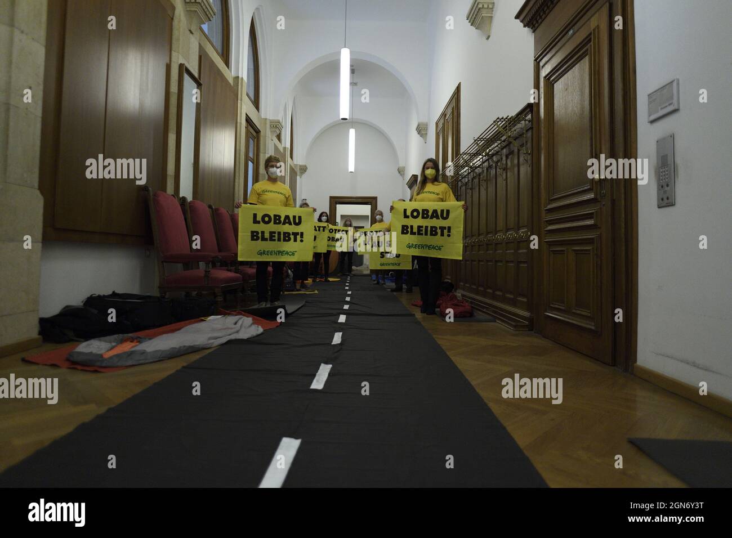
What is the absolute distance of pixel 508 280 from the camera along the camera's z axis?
4547mm

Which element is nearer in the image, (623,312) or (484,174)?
(623,312)

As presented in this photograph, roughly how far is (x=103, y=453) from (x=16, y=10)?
9.38 feet

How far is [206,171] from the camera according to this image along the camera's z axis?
21.0 feet

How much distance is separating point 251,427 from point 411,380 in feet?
2.99

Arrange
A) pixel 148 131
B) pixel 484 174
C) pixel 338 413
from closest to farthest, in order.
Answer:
pixel 338 413
pixel 148 131
pixel 484 174

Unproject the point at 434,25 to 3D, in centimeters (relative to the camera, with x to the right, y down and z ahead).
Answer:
(159, -561, 965)

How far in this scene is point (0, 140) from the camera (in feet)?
8.27

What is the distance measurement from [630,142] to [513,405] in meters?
1.73

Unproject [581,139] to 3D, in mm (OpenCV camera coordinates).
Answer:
(1537, -920, 2982)

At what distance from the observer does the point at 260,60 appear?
10227 mm

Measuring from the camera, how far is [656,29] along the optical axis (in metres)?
2.23

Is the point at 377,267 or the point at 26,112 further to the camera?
the point at 377,267

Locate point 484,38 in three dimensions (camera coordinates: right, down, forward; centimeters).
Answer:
(158, -306, 557)

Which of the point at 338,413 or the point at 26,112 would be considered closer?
the point at 338,413

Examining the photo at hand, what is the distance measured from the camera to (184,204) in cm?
498

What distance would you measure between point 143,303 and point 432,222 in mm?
2998

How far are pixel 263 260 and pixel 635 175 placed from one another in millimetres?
3507

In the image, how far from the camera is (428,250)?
15.5 feet

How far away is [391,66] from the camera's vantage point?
11375 millimetres

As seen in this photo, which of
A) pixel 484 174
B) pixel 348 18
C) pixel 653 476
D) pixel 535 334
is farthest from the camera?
pixel 348 18

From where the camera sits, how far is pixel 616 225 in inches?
101

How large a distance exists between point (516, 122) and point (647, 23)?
185 centimetres
